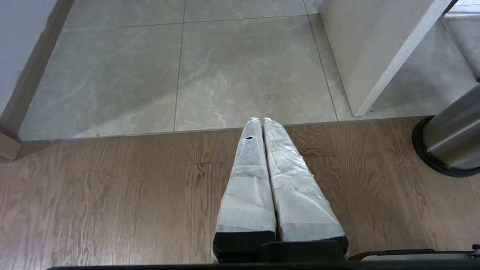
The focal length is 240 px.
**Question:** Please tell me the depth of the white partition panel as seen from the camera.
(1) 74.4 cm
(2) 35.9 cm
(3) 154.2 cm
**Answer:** 1

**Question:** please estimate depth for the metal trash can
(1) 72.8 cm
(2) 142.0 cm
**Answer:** 1

